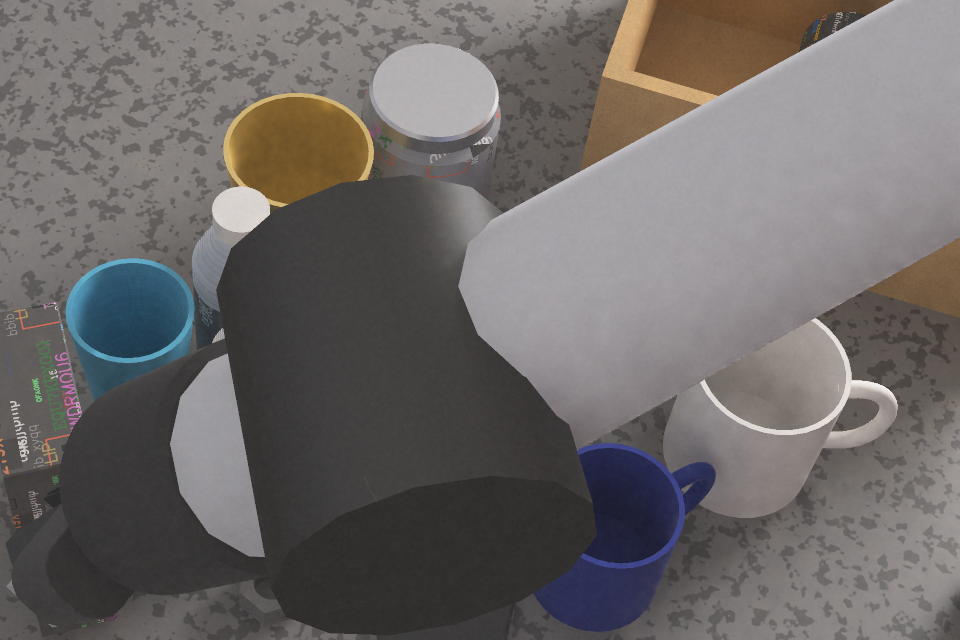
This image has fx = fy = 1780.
The jar located at (433, 116) vs point (937, 77): is the first one nearer the camera? Yes or no? no
Work out how far the cup located at (128, 321) is from the camera's viewpoint. Answer in centimeters. Tell me briefly. The depth of the cup located at (128, 321) is 98.9 cm.
How far away from the viewer does the mug located at (777, 400) sit in centimeters? Tell me briefly. The distance between the lens and the mug located at (777, 400) is 105.5 cm.
Compute the depth difference, point (121, 377) minus point (216, 504). Answer in centimeters. Tell me briefly. The difference in camera distance, point (121, 377) minus point (216, 504), is 45.9 cm.
I'd like the distance from the camera to point (194, 484). Answer in centimeters. Tell me briefly. The camera is separated from point (194, 484) by 47.7 cm.
